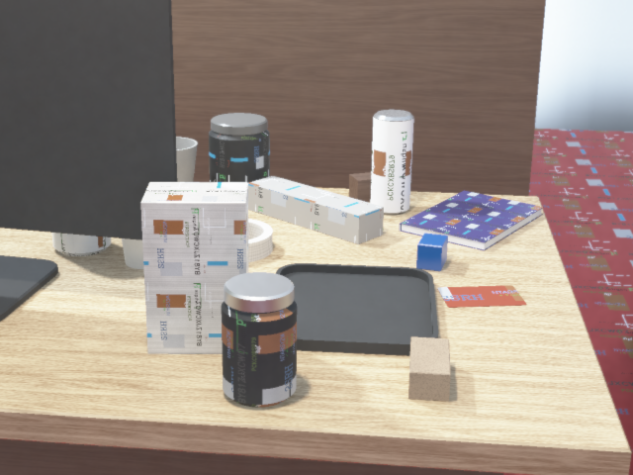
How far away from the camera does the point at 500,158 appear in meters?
1.636

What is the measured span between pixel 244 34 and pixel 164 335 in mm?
773

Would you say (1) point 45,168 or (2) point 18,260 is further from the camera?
(2) point 18,260

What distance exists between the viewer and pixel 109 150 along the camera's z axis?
1.006 metres

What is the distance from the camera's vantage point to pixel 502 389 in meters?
0.907

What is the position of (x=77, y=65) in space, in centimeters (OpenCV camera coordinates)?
(-23.2, -16.7, 98.3)

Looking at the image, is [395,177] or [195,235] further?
[395,177]

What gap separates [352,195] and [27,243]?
1.477ft

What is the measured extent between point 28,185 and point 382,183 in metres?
0.492

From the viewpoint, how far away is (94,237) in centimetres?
119.5

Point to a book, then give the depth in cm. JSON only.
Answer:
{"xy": [473, 220], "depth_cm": 131.3}

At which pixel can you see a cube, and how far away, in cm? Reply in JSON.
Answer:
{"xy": [360, 186], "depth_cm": 140.3}

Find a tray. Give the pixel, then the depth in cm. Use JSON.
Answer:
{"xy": [361, 308], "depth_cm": 106.3}

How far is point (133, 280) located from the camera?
1133 mm

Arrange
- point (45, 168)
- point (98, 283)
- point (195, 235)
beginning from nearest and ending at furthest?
point (195, 235)
point (45, 168)
point (98, 283)

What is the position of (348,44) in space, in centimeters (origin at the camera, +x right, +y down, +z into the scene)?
(5.1, -30.4, 159.7)

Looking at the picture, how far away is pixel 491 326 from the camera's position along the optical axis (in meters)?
1.034

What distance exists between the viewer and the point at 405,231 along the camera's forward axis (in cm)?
130.0

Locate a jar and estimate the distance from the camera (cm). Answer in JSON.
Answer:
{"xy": [238, 147], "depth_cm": 137.4}

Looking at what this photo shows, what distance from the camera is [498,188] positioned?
5.423 feet

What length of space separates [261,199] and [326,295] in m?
0.293
